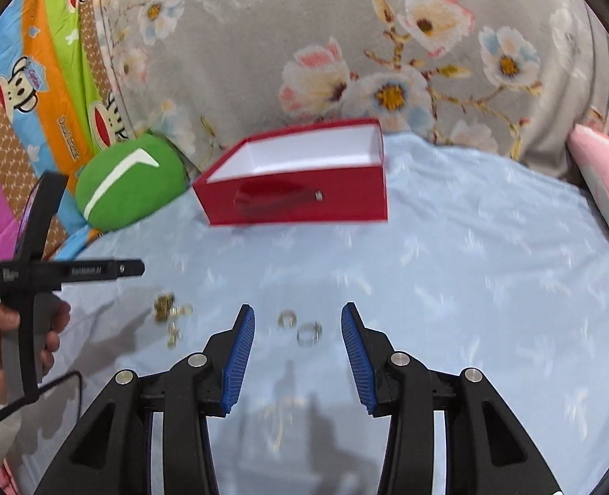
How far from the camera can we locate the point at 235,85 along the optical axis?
519mm

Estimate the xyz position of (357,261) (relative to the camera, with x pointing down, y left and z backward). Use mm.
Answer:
(17, -65, -305)

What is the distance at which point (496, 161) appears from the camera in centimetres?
41.9

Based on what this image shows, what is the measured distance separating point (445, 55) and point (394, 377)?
0.594m

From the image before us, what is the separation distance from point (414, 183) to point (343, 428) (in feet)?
1.389

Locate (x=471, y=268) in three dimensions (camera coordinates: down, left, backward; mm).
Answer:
(25, -196, -252)

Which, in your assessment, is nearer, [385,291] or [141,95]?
[385,291]

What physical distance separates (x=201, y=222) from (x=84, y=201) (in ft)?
1.412

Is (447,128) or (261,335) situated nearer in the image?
(261,335)

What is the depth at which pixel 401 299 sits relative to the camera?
0.240m

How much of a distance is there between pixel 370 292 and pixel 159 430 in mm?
246

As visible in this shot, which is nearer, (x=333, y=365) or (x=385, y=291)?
(x=333, y=365)

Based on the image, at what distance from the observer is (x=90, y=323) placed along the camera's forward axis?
0.878ft

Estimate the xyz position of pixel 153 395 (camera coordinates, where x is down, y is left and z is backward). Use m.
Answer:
(0.048, 0.048, -0.061)

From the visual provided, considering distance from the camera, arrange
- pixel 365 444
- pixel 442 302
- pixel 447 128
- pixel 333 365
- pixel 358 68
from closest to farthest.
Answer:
pixel 365 444 < pixel 333 365 < pixel 442 302 < pixel 358 68 < pixel 447 128

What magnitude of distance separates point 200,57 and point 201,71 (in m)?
0.042

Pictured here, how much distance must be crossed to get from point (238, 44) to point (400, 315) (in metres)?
0.621

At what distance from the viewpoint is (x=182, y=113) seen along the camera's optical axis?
0.581m

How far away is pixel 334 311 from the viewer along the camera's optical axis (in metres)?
0.245

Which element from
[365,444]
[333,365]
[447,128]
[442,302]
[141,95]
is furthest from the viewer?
[141,95]

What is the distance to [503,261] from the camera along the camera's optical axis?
0.248m

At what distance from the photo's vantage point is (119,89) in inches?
20.86

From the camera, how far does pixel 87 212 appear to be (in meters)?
0.519
